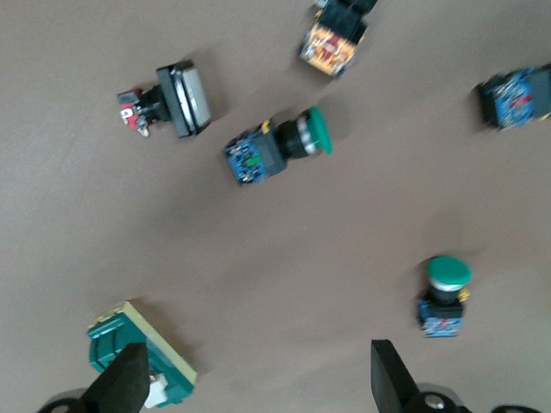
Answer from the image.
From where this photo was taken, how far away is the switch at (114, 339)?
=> 35.9 centimetres
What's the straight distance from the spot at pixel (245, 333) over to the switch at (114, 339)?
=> 12.7 centimetres
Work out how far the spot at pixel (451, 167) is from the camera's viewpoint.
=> 31.9 centimetres
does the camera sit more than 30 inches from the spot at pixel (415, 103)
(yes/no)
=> no
